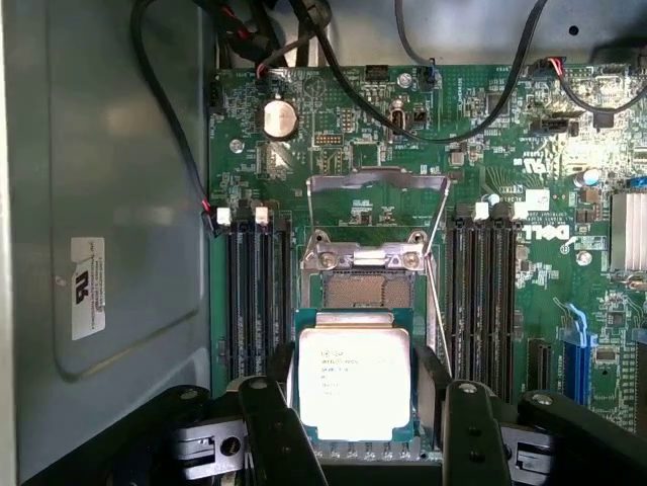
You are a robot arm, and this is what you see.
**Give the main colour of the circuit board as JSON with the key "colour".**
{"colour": "green"}

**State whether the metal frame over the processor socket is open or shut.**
The metal frame is open, raised away from the socket.

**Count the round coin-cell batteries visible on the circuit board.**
One battery

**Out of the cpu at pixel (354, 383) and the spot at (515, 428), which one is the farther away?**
The cpu at pixel (354, 383).

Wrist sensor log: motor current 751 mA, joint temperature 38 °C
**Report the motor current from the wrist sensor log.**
The motor current is 751 mA.

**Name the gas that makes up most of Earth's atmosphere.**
Nitrogen makes up most of Earth's atmosphere.

